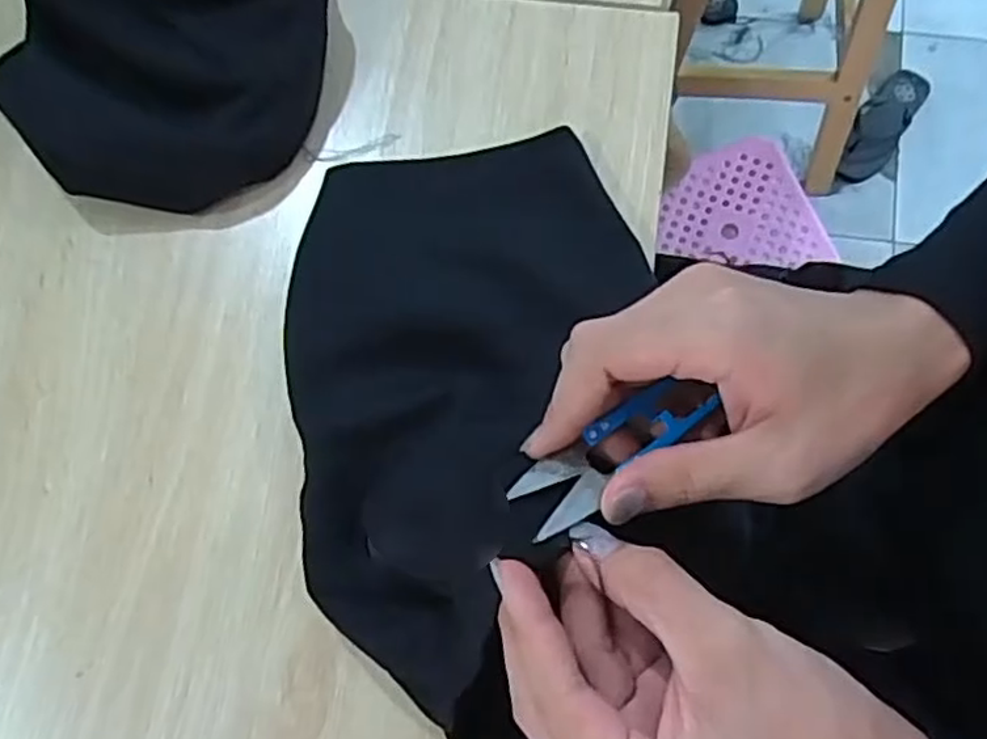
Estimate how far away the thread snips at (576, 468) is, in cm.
31.5
